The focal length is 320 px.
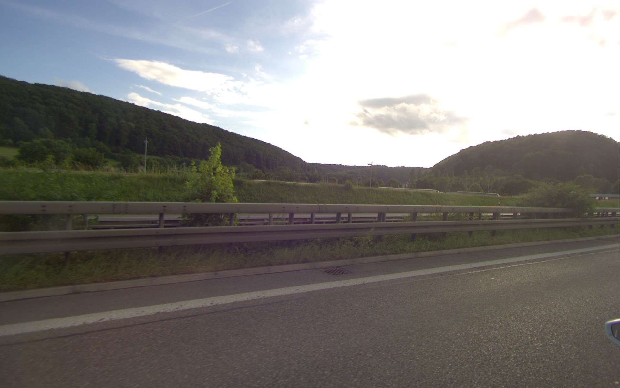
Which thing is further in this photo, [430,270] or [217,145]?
[217,145]

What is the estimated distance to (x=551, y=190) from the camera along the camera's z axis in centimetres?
1366

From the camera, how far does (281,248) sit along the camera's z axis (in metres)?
6.95

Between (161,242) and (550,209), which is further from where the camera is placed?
(550,209)

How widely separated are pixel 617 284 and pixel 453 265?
2789 millimetres

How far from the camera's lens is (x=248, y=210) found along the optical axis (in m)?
6.44

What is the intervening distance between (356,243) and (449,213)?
3.91 m

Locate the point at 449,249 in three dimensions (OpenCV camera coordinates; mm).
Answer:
(3771, 1407, 8741)

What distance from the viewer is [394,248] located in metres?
7.91

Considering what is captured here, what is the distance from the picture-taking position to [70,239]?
16.1 feet

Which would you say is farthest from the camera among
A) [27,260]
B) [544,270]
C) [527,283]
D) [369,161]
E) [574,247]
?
[369,161]

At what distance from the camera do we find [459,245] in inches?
366

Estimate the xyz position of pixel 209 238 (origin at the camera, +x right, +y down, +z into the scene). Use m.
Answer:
(-1.89, 0.74, 5.86)

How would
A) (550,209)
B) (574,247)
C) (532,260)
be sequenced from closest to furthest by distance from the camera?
(532,260)
(574,247)
(550,209)

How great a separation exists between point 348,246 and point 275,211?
2.08m

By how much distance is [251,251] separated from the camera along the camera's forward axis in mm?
6608

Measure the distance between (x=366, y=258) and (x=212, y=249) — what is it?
3374mm

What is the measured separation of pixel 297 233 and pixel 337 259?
1043 millimetres

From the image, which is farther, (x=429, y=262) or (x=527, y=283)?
(x=429, y=262)

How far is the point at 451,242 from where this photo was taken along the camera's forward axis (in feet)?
30.4

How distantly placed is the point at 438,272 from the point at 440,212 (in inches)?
150

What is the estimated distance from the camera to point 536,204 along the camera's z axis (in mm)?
13633

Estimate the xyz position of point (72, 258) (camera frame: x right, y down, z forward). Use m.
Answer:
(-3.90, 0.97, 5.18)
